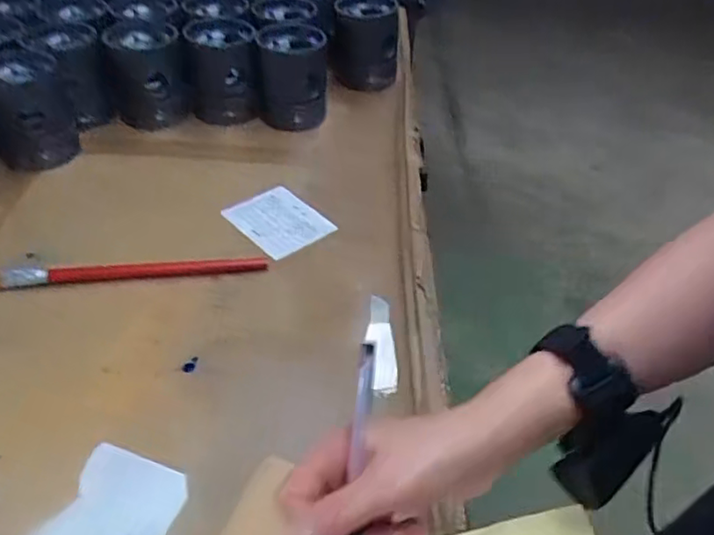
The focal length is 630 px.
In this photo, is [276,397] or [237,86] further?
[237,86]

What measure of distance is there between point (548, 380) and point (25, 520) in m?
0.366

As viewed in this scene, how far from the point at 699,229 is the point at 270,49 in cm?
63.8

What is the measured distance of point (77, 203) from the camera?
735 mm

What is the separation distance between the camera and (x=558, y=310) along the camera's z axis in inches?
74.61

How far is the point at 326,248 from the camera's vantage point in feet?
2.291

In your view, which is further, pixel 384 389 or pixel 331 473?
pixel 384 389

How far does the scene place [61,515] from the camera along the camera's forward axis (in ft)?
1.455

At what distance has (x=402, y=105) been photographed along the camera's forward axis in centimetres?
100.9

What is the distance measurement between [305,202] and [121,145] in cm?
29.1

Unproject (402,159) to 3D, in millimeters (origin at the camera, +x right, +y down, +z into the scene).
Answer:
(58, -137, 798)

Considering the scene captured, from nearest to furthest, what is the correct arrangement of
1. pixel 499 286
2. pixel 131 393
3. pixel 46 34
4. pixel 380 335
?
pixel 131 393 → pixel 380 335 → pixel 46 34 → pixel 499 286

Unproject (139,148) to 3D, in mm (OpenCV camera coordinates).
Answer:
(-294, -161, 856)

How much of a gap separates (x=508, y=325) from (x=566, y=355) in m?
1.503

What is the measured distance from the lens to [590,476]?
14.59 inches

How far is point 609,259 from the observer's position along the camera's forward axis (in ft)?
6.443

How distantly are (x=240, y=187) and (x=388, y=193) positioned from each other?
19.2 cm

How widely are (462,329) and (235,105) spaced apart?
1038mm

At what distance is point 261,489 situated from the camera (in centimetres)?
46.2

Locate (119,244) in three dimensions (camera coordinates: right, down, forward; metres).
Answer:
(-0.285, -0.028, 0.761)

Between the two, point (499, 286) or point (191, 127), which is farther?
point (499, 286)

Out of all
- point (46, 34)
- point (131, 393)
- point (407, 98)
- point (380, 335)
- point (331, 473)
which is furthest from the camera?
point (407, 98)

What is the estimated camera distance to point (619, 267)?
1.979 m
